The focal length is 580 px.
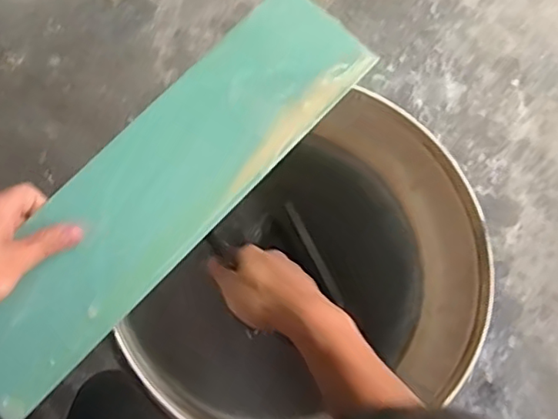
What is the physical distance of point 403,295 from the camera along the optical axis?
590mm

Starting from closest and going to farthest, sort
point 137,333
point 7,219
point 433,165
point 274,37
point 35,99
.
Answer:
point 7,219, point 274,37, point 433,165, point 137,333, point 35,99

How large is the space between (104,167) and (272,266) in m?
0.162

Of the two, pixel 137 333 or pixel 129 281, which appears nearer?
pixel 129 281

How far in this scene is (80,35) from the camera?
831mm

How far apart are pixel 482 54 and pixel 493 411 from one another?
1.659 feet

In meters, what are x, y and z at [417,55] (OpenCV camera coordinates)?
(0.199, -0.233, 0.929)

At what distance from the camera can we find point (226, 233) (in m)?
0.597

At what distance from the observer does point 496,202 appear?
0.911 m

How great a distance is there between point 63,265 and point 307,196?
0.914 feet

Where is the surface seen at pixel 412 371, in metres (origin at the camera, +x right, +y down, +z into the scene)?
(0.111, 0.141, 0.549)

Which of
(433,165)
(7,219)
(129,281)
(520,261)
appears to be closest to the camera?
(7,219)

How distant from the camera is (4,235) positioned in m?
0.372

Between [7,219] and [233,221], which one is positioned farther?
[233,221]

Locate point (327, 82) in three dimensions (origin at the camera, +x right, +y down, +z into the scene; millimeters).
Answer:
(36, -103, 489)

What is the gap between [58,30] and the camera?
826 millimetres

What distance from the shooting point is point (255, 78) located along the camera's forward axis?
1.564 ft

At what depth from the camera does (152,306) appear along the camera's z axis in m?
0.593

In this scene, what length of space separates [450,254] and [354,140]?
13.4 cm

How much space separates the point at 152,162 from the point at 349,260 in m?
0.245

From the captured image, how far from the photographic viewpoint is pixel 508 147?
924 mm

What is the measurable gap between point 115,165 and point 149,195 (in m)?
0.036

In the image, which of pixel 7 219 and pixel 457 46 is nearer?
pixel 7 219
